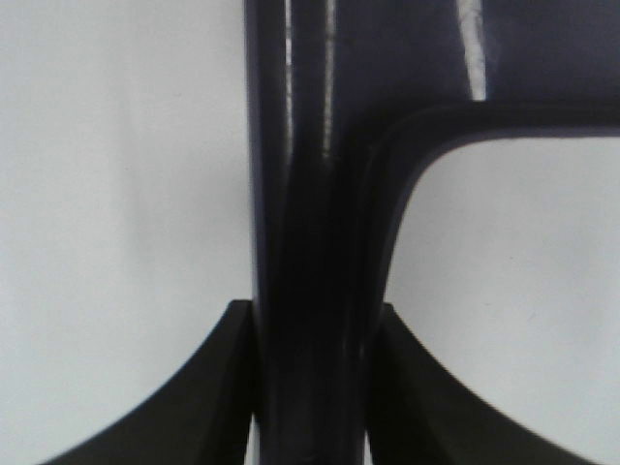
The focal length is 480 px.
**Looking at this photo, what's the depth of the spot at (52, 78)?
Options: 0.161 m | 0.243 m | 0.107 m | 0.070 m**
0.161 m

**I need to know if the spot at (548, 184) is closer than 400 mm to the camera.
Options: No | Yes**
Yes

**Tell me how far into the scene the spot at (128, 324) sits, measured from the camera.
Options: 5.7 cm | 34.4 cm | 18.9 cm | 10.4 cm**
18.9 cm

